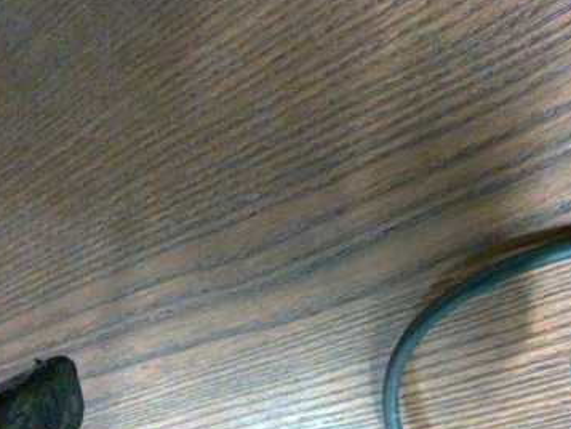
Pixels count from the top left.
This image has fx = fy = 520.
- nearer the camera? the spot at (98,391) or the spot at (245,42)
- The spot at (245,42).
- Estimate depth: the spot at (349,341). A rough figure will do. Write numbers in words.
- Five inches.
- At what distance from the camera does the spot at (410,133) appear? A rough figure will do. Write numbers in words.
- Four inches.
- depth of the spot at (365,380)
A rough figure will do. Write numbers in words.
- Five inches.
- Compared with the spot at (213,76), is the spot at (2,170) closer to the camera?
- No.
